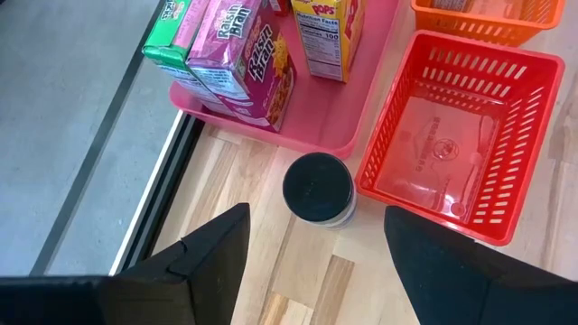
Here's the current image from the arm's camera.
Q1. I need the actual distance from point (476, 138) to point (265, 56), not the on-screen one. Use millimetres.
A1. Close to 208 mm.

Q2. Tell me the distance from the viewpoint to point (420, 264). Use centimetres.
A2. Roughly 8.2 cm.

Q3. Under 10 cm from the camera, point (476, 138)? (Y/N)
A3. N

